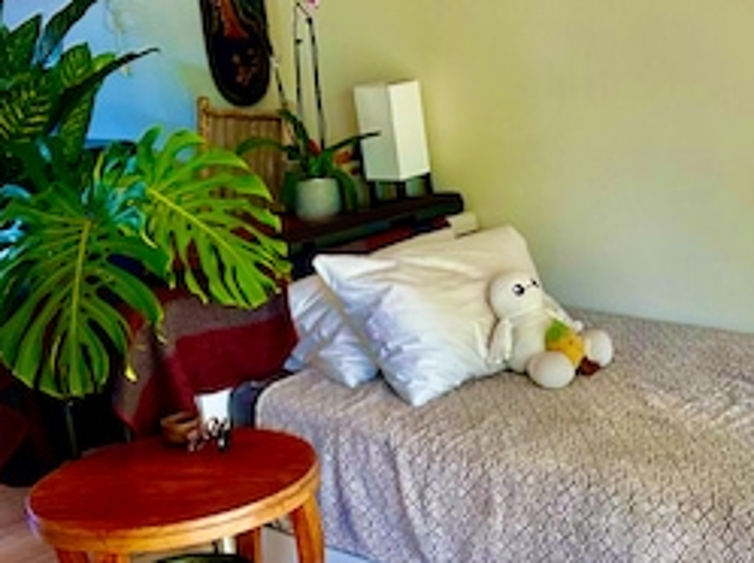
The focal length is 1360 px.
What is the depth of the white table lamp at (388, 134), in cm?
355.5
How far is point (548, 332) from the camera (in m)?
2.936
